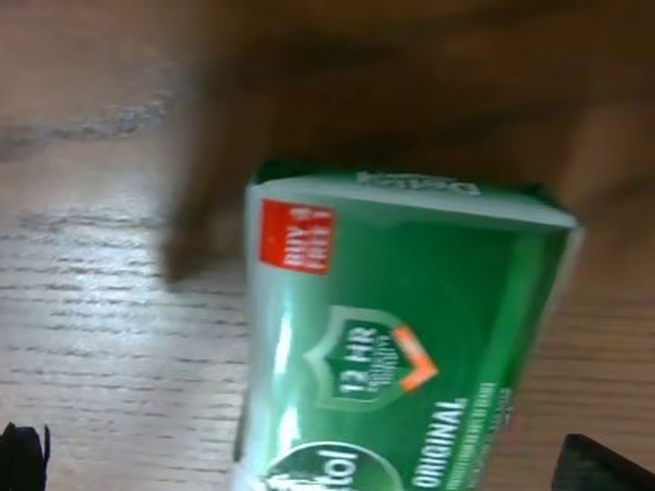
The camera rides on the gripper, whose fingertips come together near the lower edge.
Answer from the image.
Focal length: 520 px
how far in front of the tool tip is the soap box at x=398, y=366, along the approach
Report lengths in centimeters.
Something like 0.6 cm.

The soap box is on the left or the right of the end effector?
Right, judging by the image.

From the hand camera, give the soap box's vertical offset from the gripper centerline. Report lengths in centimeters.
Moving 2.0 cm up aligns it.

